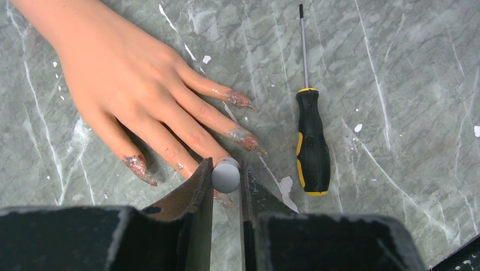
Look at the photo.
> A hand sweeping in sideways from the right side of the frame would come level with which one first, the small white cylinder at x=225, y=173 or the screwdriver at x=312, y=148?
The screwdriver.
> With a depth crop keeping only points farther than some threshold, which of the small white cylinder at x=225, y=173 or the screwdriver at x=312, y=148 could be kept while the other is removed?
The screwdriver.
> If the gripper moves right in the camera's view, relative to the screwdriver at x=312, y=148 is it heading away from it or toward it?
Toward it.
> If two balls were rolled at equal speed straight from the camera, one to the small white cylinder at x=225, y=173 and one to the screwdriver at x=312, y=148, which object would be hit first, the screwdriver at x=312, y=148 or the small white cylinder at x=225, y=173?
The small white cylinder.
